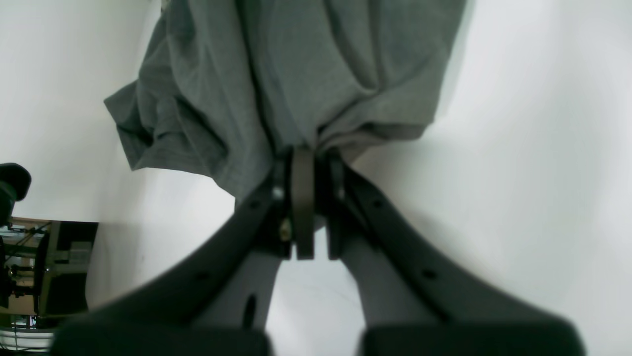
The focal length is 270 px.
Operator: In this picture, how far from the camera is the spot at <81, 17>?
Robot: It's about 61.6 centimetres away.
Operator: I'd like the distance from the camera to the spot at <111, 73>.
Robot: Its depth is about 66.2 centimetres.
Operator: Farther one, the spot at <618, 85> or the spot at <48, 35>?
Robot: the spot at <48, 35>
